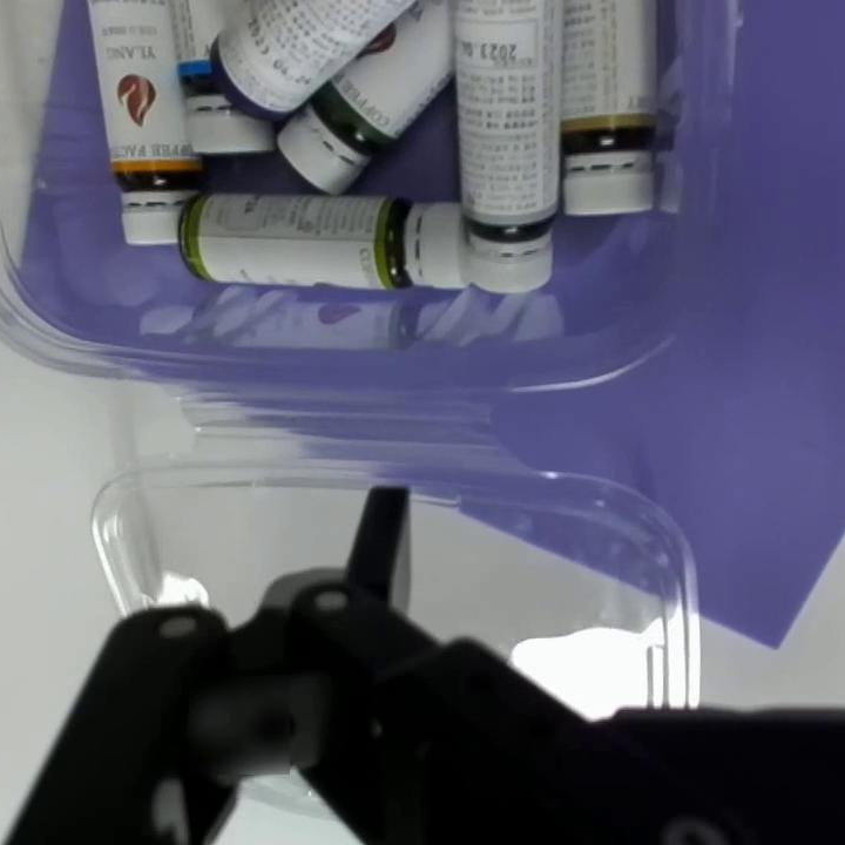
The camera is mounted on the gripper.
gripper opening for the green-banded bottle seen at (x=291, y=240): 2 cm
